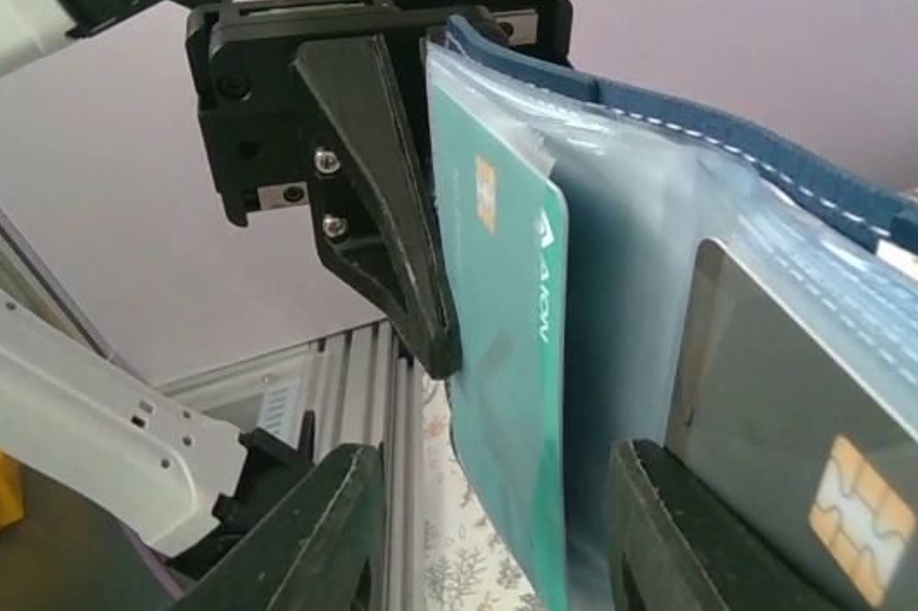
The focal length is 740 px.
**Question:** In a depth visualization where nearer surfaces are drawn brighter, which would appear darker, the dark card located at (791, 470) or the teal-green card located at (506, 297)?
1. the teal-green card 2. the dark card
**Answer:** 1. the teal-green card

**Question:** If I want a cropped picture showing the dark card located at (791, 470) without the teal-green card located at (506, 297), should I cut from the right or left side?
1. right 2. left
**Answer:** 2. left

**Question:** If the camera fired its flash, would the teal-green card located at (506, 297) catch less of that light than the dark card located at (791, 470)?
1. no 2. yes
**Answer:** 2. yes

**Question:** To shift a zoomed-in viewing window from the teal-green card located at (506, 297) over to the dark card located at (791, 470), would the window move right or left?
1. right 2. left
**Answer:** 1. right

